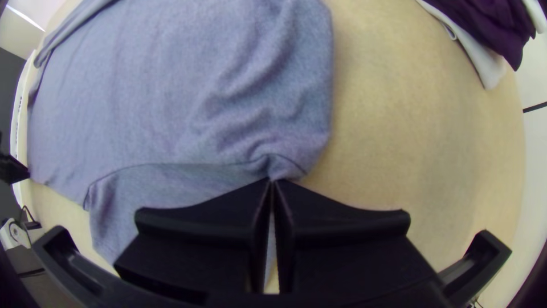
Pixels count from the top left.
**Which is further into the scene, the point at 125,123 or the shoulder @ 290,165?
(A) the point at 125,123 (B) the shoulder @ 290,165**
A

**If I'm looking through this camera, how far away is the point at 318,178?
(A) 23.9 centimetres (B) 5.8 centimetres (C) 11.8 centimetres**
C

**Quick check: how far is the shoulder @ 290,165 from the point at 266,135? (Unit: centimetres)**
2.2 centimetres

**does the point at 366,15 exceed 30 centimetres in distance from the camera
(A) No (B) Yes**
A

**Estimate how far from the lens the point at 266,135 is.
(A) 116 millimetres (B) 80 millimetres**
A

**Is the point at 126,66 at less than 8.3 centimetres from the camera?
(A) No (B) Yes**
A

